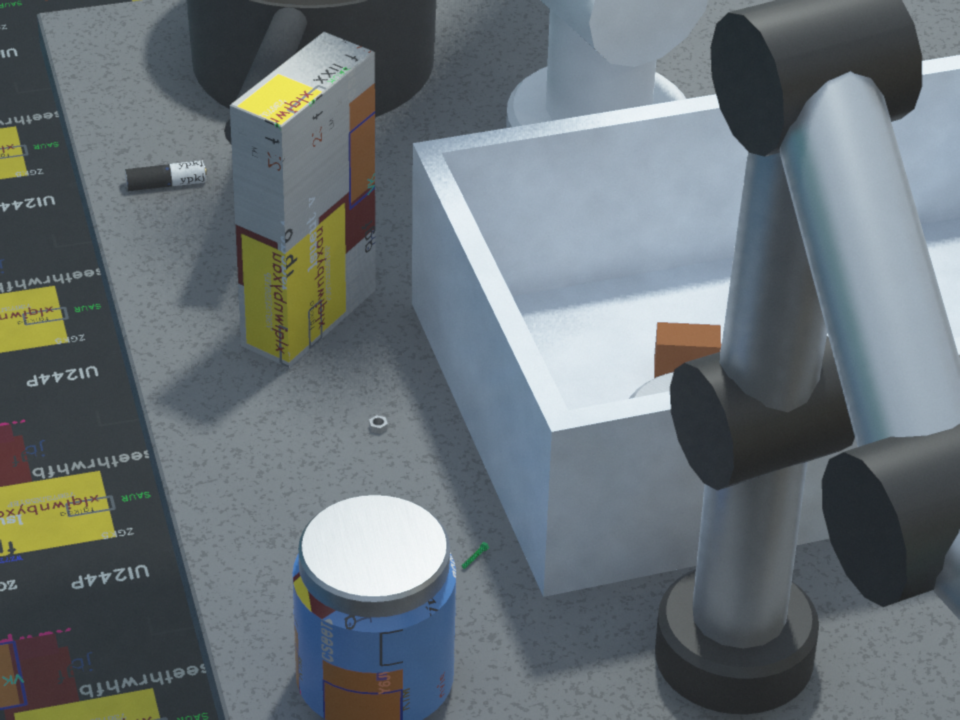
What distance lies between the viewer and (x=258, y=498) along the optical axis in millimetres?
1543

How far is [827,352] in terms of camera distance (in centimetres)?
132.5

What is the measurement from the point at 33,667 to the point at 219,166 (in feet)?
2.60

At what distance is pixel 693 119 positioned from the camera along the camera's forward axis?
163.3cm

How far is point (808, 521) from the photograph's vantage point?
1.51m

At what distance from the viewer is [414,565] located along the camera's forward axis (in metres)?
1.37

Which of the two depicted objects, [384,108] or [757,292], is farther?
[384,108]

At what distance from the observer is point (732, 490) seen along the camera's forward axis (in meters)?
1.35

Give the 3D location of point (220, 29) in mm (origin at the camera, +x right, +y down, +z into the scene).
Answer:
(-168, -214, 1788)

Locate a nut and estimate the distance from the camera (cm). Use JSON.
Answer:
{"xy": [378, 421], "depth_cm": 159.1}

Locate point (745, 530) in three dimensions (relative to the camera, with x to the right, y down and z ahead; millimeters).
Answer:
(131, 84, 1362)

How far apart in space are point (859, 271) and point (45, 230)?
1884 millimetres

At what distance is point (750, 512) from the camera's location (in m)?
1.35

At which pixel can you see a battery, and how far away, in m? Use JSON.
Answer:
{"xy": [165, 175], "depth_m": 1.752}

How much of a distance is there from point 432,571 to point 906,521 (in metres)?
0.36

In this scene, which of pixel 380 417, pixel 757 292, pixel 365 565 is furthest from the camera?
pixel 380 417

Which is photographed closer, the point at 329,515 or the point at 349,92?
the point at 329,515

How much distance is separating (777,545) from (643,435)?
103 mm

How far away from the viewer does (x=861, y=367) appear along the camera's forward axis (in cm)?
111.4
